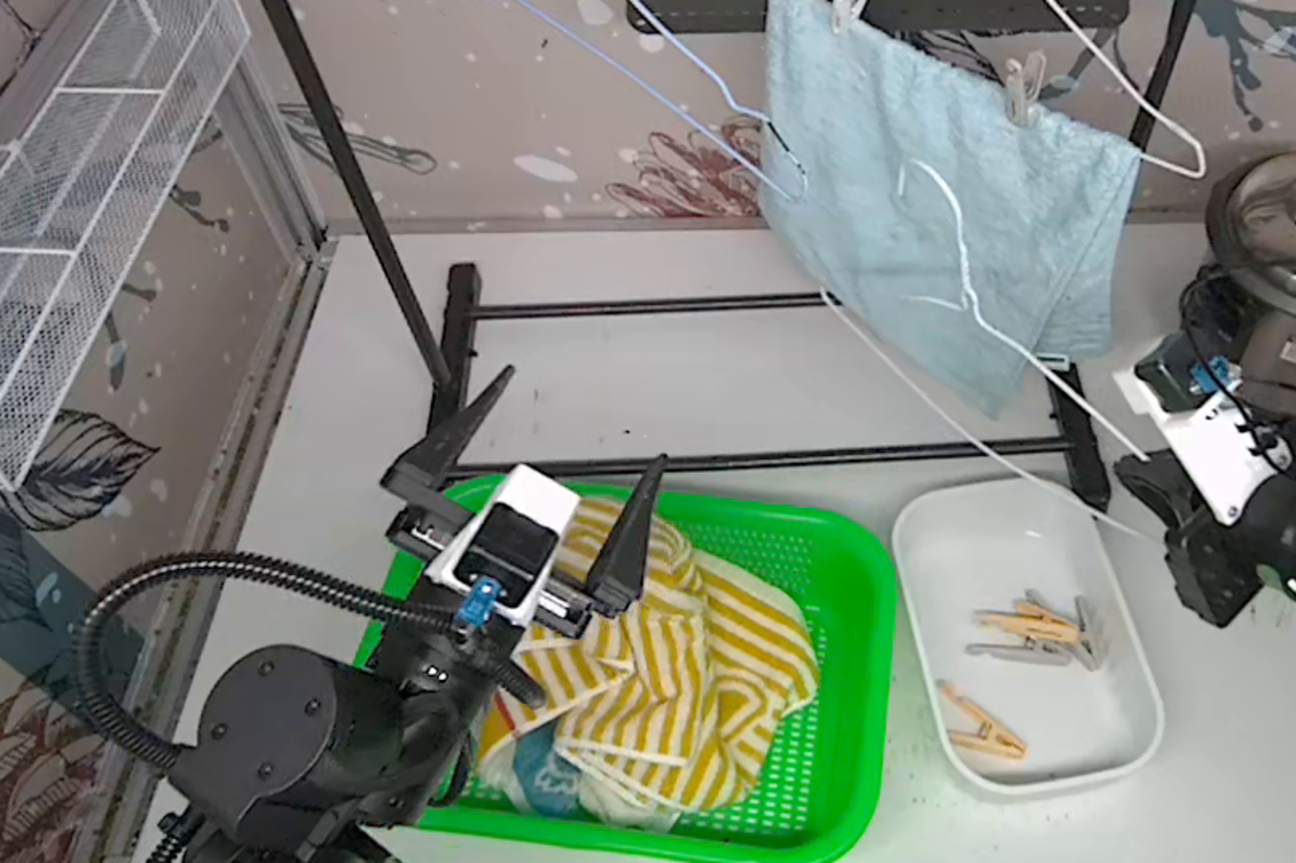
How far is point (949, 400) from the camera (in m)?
1.045
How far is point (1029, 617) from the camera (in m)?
0.942
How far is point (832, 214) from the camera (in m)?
0.985
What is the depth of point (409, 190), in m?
1.254
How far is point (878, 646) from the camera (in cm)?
83.7
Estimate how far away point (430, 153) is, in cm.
123.0
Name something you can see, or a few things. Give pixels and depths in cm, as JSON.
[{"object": "white hanger with blue towel", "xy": [1197, 166], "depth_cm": 73.2}, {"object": "white clothespin right blue towel", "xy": [1023, 85], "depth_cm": 76.3}, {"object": "beige clothespin lower yellow towel", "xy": [986, 733], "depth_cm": 87.7}, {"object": "teal patterned towel", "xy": [536, 751], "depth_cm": 86.0}]
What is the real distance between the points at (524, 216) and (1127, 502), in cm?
70.3
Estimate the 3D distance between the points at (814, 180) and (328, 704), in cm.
61.1
